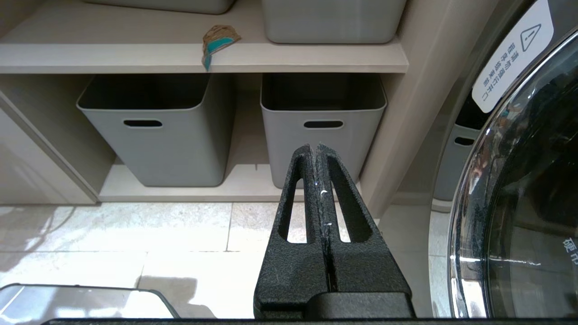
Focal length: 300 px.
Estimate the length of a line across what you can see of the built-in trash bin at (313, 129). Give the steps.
Actual span ≈ 23.3 cm
Endpoints: (265, 130), (375, 129)
Span in the image = √((375 − 265)² + (130 − 129)²) = 110 px
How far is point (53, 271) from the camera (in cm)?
70.8
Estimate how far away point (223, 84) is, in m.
0.78
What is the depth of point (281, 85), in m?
0.81
